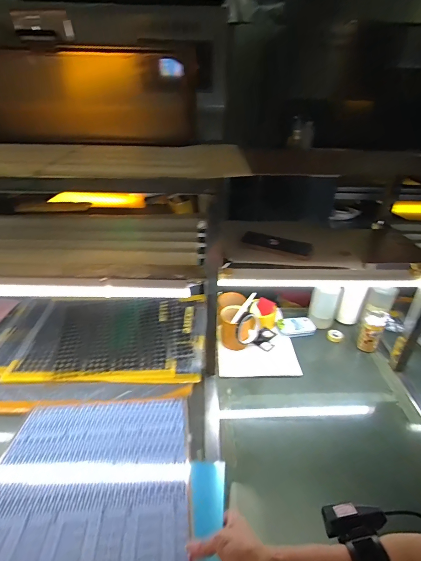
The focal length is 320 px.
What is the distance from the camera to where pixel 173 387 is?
79.6 cm

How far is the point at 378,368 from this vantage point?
34.23 inches

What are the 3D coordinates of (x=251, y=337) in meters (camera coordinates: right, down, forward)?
(0.118, 0.165, 0.918)

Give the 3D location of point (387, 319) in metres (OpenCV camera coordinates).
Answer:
(0.491, 0.109, 0.878)

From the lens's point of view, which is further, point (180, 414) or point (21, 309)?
point (21, 309)

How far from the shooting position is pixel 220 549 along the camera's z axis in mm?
377

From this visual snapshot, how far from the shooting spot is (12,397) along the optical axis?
30.04 inches

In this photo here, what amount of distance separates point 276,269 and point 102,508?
555 millimetres

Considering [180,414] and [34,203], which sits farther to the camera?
[34,203]

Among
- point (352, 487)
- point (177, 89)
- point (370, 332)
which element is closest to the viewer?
point (352, 487)

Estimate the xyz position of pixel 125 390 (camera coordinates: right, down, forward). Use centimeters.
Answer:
(-21.4, 27.5, 79.4)

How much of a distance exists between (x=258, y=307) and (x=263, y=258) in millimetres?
313

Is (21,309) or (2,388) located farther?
(21,309)

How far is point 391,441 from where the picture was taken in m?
0.678

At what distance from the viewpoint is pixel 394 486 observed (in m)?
0.633

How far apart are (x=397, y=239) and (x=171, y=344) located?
0.709 metres

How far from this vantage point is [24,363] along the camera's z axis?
86.3cm

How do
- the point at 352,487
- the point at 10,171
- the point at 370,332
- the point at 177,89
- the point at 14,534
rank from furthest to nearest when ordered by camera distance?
the point at 177,89, the point at 370,332, the point at 352,487, the point at 10,171, the point at 14,534

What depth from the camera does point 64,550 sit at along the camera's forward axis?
0.427 metres

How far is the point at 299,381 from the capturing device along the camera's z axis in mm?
815

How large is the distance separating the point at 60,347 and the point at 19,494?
18.47 inches

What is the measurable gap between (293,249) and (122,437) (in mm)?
551

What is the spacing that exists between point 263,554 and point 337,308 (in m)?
0.767
